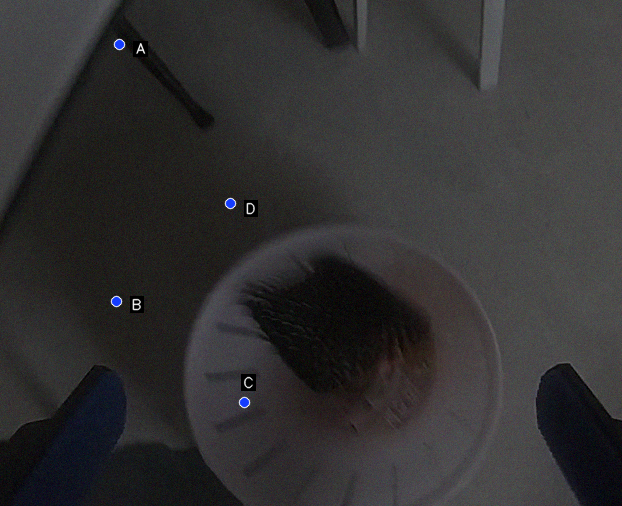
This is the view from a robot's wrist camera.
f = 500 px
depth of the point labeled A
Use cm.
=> From the lens, the point labeled A is about 113.3 centimetres away.
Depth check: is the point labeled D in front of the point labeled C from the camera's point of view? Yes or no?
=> no
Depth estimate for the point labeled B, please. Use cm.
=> Along the camera's viewing axis, the point labeled B is 101.0 centimetres out.
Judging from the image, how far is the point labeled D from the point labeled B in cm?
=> Going straight from the point labeled D to the point labeled B covers 32.4 centimetres.
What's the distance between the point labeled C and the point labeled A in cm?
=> Measured in 3D, the distance from the point labeled C to the point labeled A is 103.5 centimetres.
